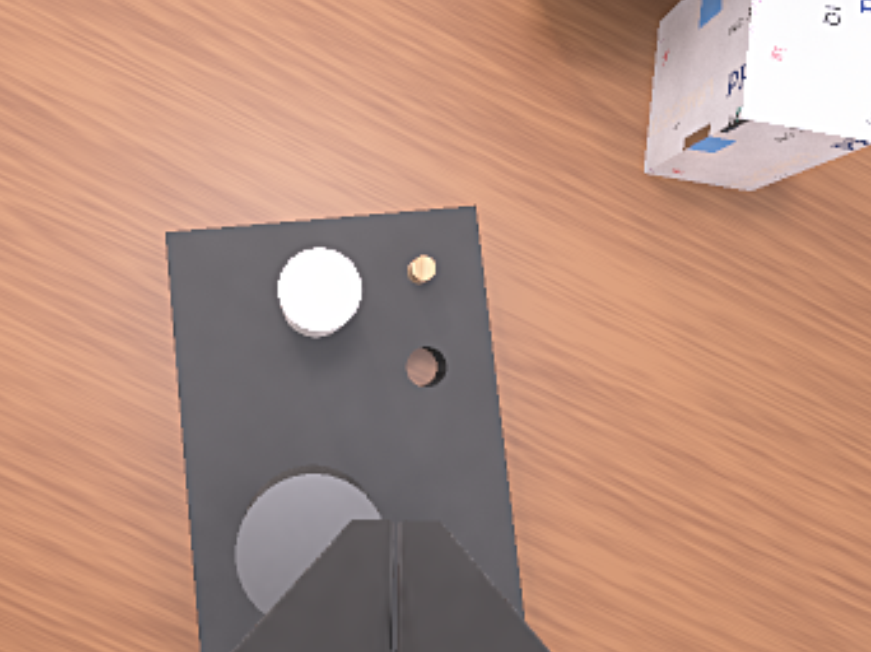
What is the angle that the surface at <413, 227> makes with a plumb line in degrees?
Approximately 90 deg.
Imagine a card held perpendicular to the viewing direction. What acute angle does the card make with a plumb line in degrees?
Approximately 80 deg.
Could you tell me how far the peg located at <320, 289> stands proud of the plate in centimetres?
Approximately 5 centimetres.
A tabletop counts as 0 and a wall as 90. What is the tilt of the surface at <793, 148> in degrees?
Approximately 90 deg.
